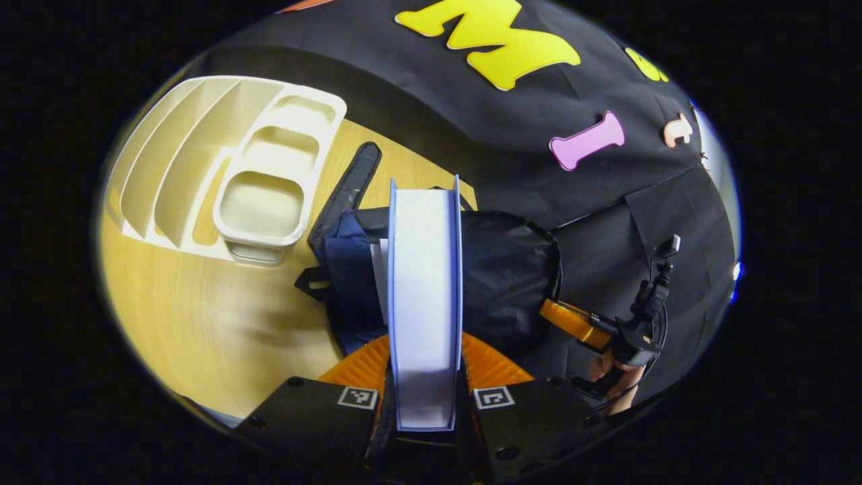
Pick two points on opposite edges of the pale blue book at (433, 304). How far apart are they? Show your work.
Real span ≈ 3.8 cm
Endpoints: (387, 306), (463, 304)
Apparent span = √((463 - 387)² + (306 - 304)²) = 76 px
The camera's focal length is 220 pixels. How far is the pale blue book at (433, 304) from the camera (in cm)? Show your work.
Distance = focal length · real span / apparent span = 220 · 3.8 / 76 = 11.0 cm
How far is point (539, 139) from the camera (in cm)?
49.2
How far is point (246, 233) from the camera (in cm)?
15.1
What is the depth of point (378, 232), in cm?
39.1
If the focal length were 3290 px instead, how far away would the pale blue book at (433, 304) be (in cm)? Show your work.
Distance = focal length · real span / apparent span = 3290 · 3.8 / 76 = 164.5 cm
